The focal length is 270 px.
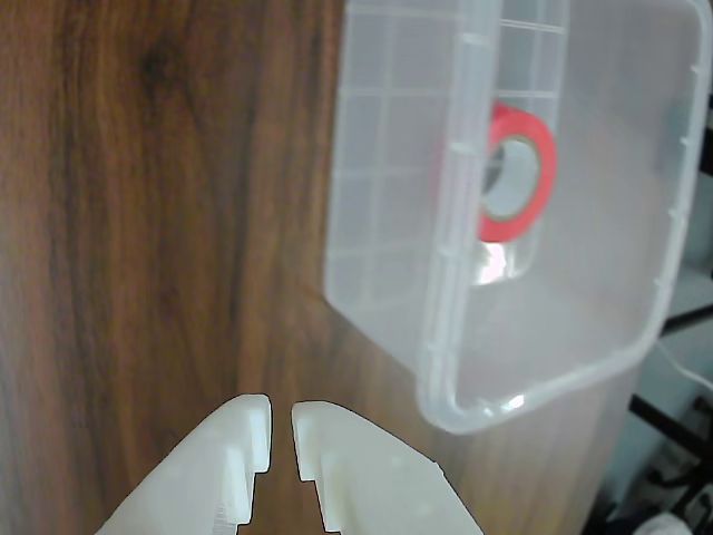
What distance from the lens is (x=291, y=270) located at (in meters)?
0.198

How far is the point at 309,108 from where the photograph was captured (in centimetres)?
17.9

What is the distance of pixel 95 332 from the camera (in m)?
0.163

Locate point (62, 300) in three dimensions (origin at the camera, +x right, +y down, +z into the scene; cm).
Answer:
(-16.2, 1.9, 15.4)

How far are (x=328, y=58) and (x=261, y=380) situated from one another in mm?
229

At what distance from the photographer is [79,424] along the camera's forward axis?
171 millimetres

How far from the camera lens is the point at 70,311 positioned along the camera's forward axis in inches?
6.15

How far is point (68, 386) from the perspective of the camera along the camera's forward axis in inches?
6.47

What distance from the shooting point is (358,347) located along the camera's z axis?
0.234m

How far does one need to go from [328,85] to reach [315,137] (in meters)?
0.034

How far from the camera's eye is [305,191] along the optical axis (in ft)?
0.623

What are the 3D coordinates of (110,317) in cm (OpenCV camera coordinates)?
(-14.3, 3.0, 16.4)
